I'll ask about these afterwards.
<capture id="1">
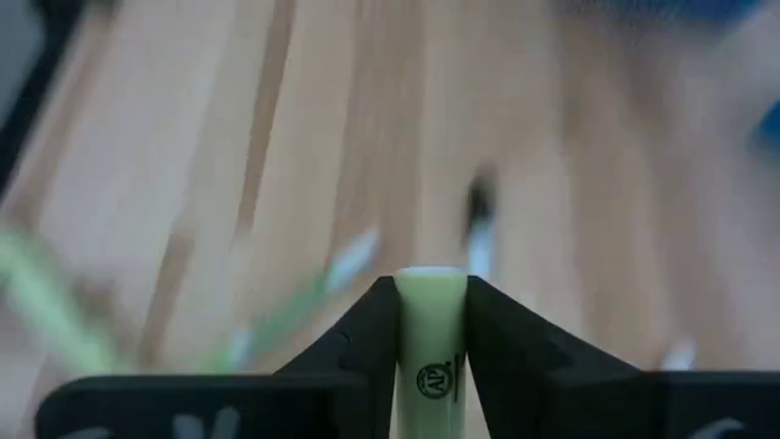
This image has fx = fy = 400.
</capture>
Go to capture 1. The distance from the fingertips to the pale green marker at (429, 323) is 1.8 cm.
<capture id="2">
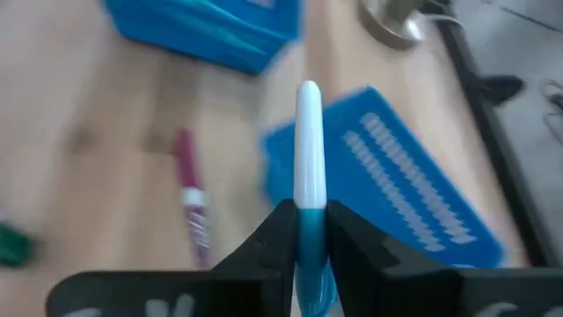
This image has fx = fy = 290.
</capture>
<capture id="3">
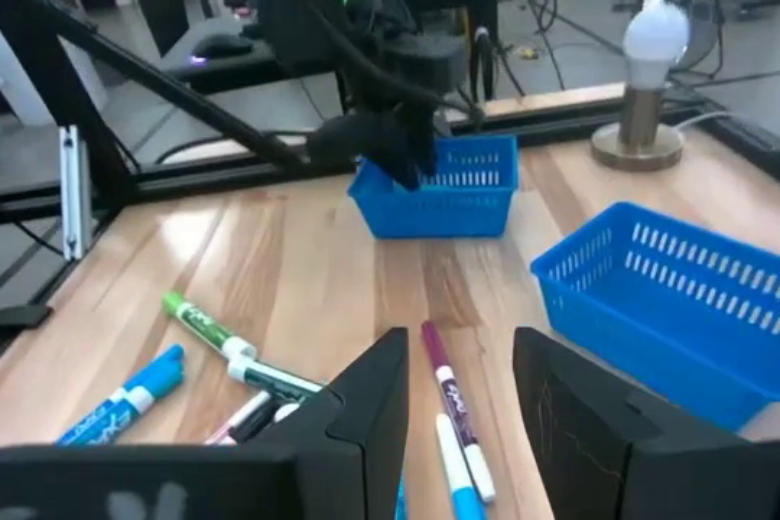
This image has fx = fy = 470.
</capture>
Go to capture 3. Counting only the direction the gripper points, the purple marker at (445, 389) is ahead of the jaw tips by 15.8 cm.
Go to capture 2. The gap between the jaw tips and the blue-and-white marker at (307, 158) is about 2.0 cm.
